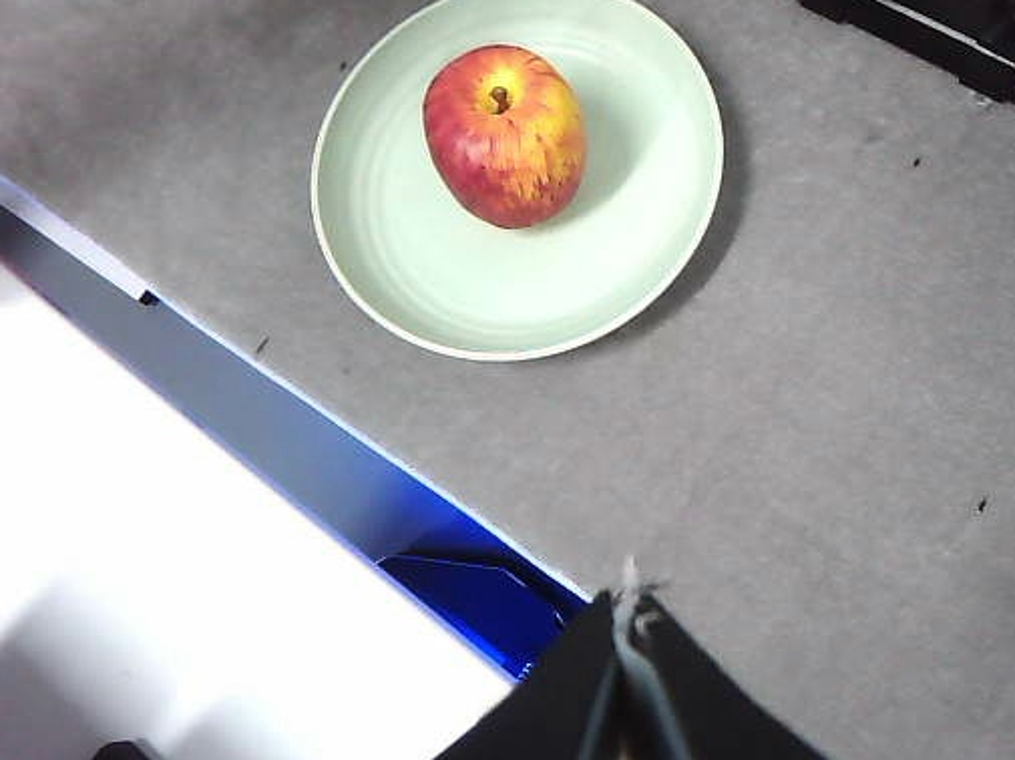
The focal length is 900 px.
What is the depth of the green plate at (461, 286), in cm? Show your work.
Real size ≈ 19.9 cm
Edge pixels: (372, 315), (665, 22)
Size in pixels = √((665 − 372)² + (315 − 22)²) = 414 px
Depth = focal length × real size ÷ size in pixels = 900 × 19.9 ÷ 414 = 43.3 cm
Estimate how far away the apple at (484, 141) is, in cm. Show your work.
Real size ≈ 6.8 cm
Edge pixels: (430, 155), (582, 117)
Size in pixels = √((582 − 430)² + (155 − 117)²) = 157 px
Depth = focal length × real size ÷ size in pixels = 900 × 6.8 ÷ 157 = 39.0 cm
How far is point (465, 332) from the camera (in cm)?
42.8
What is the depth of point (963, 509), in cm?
39.1
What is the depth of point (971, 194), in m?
0.424
